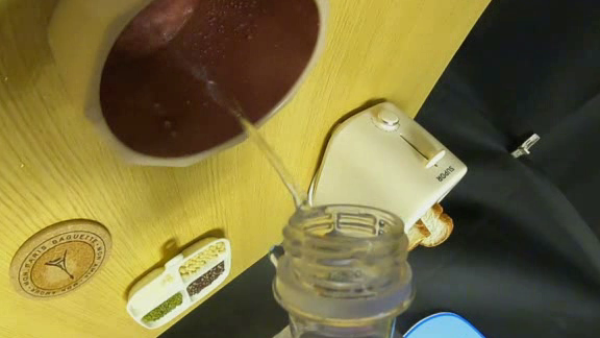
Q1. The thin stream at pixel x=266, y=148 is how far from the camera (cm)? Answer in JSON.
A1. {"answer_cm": 36.6}

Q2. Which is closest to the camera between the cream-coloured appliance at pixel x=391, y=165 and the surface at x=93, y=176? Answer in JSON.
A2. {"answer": "surface at x=93, y=176"}

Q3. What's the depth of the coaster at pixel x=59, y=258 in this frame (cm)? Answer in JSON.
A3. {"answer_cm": 21.0}

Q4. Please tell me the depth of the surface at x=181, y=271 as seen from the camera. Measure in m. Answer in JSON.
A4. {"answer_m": 0.357}

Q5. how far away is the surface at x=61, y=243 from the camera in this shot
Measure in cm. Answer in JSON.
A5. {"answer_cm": 20.6}

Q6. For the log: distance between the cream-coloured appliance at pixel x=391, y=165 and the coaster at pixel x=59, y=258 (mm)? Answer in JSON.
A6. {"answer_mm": 359}

